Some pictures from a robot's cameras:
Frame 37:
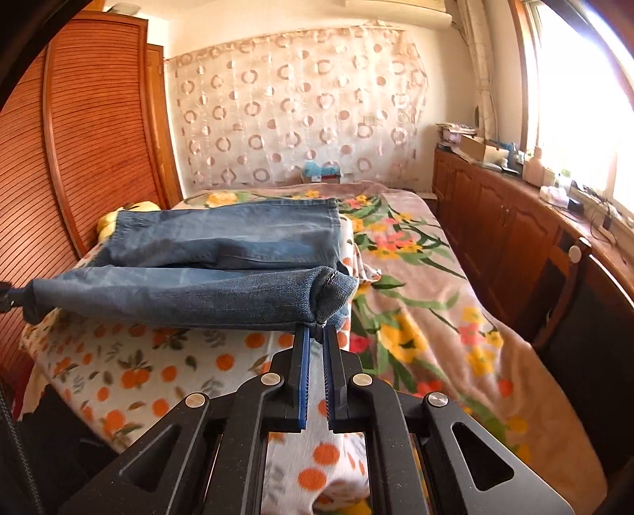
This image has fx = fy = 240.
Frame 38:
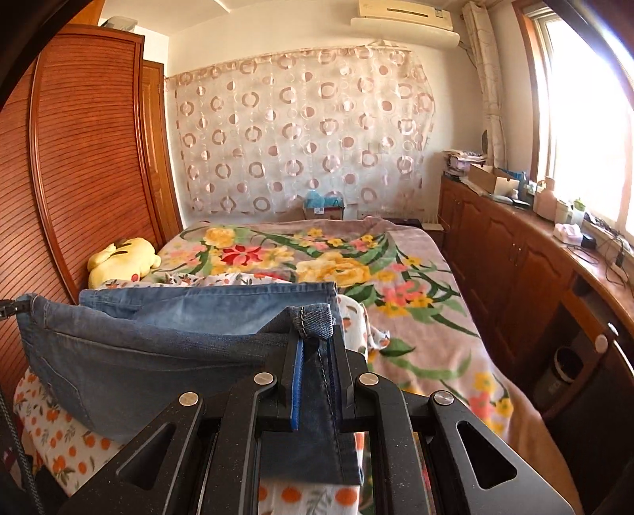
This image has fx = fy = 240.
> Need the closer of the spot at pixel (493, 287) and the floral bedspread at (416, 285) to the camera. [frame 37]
the floral bedspread at (416, 285)
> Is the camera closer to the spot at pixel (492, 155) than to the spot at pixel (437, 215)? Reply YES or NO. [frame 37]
YES
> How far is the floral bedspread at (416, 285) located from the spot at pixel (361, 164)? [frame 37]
about 1.54 metres
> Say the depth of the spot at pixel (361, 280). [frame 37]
about 0.65 metres
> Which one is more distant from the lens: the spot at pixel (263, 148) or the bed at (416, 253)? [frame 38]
the spot at pixel (263, 148)
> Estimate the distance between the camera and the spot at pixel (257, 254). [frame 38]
about 1.05 metres
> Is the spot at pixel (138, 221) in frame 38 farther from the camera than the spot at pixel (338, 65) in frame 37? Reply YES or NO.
NO
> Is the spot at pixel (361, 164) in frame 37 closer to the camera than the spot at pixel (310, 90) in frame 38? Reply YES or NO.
NO
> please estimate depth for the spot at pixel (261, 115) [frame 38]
about 1.63 metres
